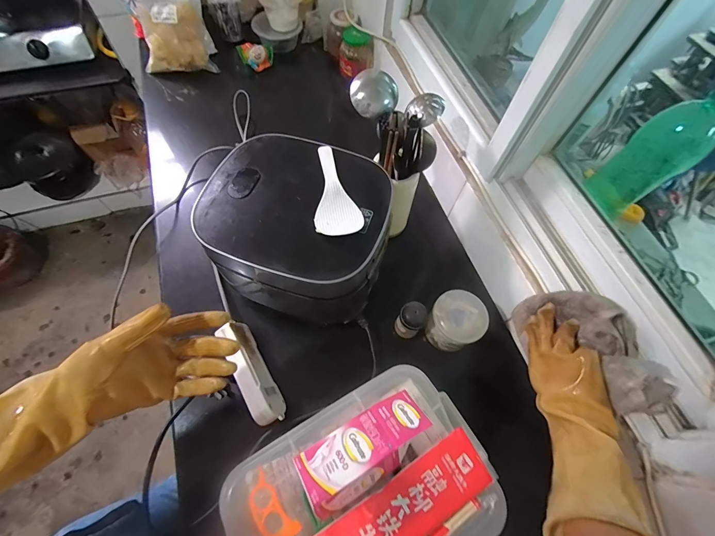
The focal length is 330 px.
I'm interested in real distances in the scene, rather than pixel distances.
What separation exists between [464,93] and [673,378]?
563mm

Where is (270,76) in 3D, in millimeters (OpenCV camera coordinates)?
(-275, -602, 1026)

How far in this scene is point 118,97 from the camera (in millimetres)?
1388

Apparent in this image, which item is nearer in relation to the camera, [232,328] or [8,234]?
[232,328]

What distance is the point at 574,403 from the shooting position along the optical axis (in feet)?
1.36

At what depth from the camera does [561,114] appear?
0.47 m

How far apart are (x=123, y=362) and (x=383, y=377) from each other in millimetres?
280

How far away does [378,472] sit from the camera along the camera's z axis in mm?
323

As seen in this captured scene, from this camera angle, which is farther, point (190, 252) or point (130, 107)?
point (130, 107)

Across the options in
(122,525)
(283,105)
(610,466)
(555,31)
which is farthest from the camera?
(283,105)

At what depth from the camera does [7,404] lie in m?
0.30

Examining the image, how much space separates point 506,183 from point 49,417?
685mm

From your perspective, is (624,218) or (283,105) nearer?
(624,218)

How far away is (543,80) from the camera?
1.373 feet

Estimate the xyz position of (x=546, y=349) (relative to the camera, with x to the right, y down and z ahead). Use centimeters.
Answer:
(26.3, 11.3, 45.5)

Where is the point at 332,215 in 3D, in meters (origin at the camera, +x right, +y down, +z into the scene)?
(-0.034, -0.074, 0.454)

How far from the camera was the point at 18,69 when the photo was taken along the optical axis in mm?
1243

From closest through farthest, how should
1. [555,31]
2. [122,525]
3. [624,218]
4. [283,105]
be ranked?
[555,31] < [122,525] < [624,218] < [283,105]

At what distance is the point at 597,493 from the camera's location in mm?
309

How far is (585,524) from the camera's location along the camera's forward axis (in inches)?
11.35

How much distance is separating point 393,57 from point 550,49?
0.52 m

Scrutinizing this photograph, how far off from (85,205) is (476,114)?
2.01m

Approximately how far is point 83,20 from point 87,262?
3.397 feet
